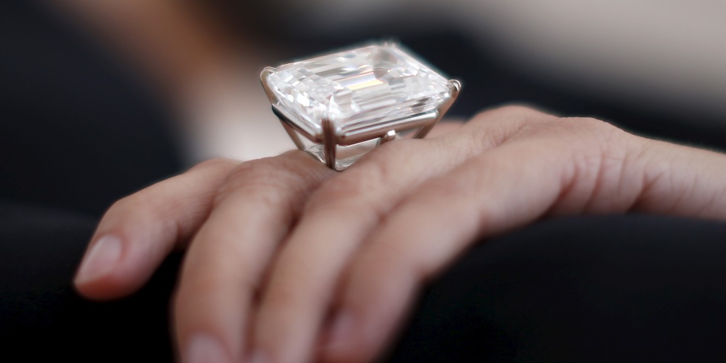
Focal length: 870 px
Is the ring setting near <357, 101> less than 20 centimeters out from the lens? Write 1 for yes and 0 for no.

1

